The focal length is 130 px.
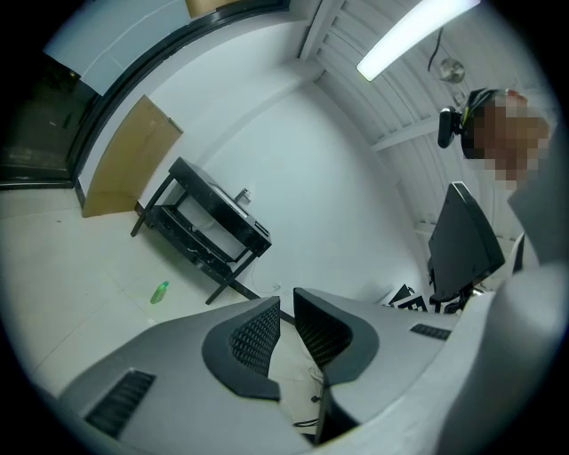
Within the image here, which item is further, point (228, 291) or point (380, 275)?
point (380, 275)

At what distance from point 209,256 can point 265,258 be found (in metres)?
0.647

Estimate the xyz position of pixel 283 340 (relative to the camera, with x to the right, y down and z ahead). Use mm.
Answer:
(-45, 1403, 1324)

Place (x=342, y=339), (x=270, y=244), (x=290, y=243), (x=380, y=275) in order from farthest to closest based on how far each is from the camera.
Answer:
1. (x=380, y=275)
2. (x=290, y=243)
3. (x=270, y=244)
4. (x=342, y=339)

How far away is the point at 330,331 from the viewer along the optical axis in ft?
0.213

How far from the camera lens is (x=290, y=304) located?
67.73 inches

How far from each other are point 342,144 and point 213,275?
80.05 inches

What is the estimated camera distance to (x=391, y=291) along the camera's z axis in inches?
86.78

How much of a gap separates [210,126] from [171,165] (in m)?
0.541

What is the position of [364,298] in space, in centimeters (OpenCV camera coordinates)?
(137.4, 130.5, 202.3)

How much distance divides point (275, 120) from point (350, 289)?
2585mm

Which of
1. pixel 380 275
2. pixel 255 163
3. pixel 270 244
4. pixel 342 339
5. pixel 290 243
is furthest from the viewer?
pixel 380 275

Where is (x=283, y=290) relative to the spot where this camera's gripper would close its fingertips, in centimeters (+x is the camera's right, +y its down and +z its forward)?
(-5.6, 80.5, 155.1)

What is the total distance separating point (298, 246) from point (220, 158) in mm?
1346

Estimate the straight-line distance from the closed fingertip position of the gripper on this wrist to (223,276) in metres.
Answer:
1.119

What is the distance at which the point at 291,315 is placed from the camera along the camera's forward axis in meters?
1.757

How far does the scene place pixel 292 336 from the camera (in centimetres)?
151.8

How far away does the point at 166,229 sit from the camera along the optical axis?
33.70 inches

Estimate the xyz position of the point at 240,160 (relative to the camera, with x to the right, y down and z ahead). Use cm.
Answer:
(-50.0, -70.1, 132.4)

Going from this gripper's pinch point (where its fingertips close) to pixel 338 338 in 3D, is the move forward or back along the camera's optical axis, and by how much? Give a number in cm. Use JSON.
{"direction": "back", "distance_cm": 5.2}

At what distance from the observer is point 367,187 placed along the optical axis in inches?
65.73

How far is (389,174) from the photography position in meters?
1.730

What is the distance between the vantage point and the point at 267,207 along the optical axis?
146.2cm

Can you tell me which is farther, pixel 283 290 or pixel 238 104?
pixel 283 290

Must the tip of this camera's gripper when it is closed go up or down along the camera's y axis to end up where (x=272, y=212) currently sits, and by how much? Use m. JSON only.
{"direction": "up", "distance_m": 0.191}

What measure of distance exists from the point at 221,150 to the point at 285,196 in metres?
0.880

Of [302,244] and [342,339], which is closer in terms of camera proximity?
[342,339]
